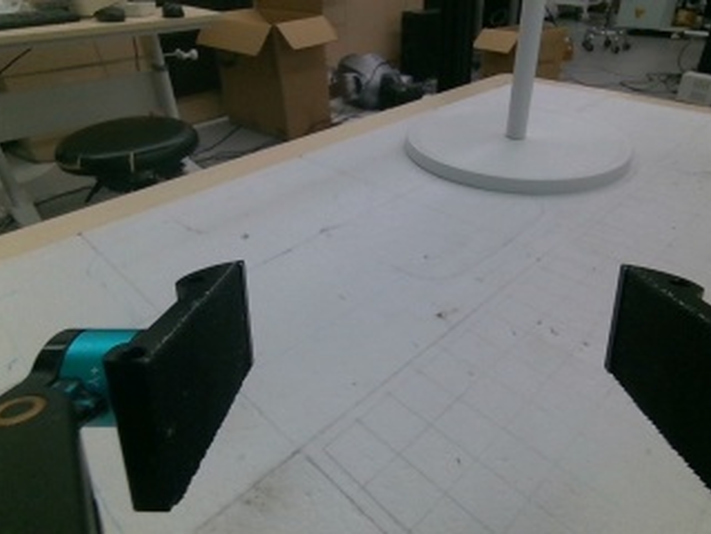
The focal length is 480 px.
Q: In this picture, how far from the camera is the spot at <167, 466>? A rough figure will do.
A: The estimated depth of the spot at <167, 466> from the camera is 3 in.
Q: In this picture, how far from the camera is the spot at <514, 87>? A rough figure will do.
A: The estimated depth of the spot at <514, 87> from the camera is 17 in.
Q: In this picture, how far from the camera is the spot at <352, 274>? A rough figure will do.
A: The estimated depth of the spot at <352, 274> from the camera is 12 in.
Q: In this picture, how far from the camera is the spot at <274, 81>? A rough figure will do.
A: The estimated depth of the spot at <274, 81> from the camera is 89 in.
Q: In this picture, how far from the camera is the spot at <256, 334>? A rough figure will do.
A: The estimated depth of the spot at <256, 334> from the camera is 10 in.
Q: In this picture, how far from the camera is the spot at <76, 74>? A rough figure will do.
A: The estimated depth of the spot at <76, 74> from the camera is 79 in.
